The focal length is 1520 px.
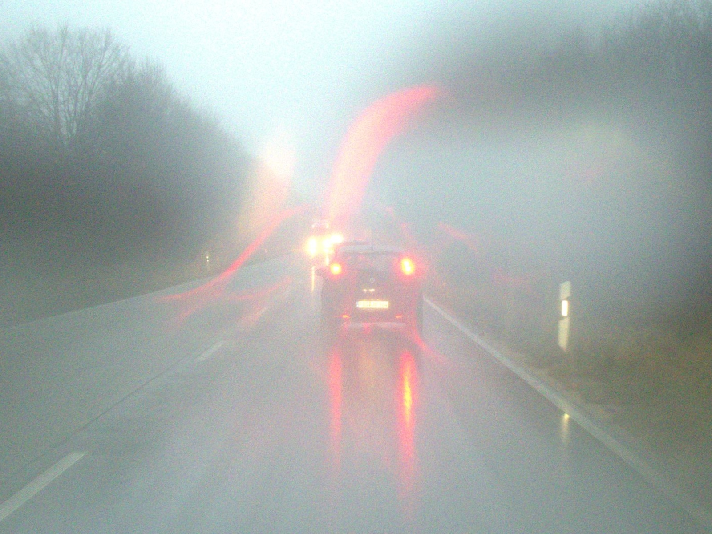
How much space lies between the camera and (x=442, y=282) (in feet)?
78.4

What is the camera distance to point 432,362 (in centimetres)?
2378

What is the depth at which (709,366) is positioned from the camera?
19494mm

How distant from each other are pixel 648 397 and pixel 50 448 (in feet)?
20.1

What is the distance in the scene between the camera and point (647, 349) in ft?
61.9

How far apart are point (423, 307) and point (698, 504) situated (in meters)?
14.9

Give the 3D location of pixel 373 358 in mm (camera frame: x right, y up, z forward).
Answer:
(272, -1428, 23792)

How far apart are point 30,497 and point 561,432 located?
11012 millimetres

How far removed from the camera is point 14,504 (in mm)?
8625

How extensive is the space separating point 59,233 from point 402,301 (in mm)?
27488

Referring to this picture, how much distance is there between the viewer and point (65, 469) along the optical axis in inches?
397

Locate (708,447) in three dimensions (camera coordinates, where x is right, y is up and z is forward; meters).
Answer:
(2.65, -1.35, 11.46)

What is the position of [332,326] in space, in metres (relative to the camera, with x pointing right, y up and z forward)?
(-0.37, -0.92, 23.75)

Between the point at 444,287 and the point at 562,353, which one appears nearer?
the point at 562,353

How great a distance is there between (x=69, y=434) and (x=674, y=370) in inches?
282

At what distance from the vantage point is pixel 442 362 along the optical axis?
23803mm

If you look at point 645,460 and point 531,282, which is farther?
point 531,282

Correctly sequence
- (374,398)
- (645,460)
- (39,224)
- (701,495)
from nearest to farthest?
(701,495), (645,460), (374,398), (39,224)

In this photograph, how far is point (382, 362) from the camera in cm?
2376

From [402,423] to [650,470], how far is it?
1371 cm

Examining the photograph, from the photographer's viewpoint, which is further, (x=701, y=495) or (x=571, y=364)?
(x=571, y=364)

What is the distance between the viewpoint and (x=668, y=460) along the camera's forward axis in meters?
10.8

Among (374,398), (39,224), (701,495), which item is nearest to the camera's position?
(701,495)
